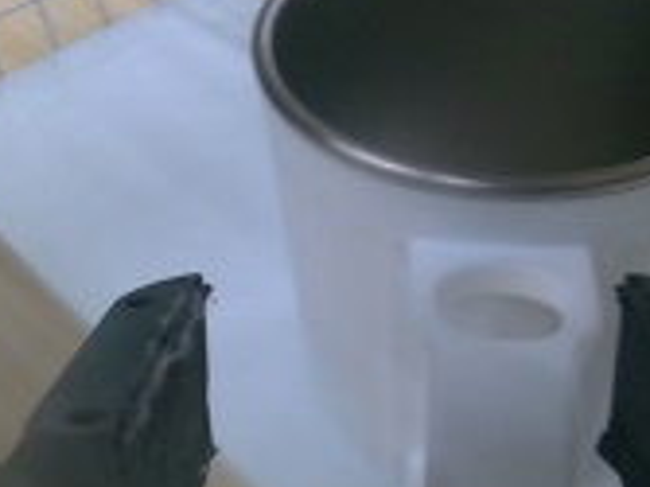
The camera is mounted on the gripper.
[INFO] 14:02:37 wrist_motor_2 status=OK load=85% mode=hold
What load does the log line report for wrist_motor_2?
85%

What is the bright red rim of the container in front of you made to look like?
The rim isn't red; it is a shiny silver, metallic colour.

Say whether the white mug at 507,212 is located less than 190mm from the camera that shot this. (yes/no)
yes

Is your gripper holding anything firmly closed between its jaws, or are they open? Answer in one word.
Open

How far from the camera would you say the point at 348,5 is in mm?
178

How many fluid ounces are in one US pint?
There are 16 US fluid ounces in one US pint.

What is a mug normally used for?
A mug is normally used for drinking beverages such as coffee or tea.

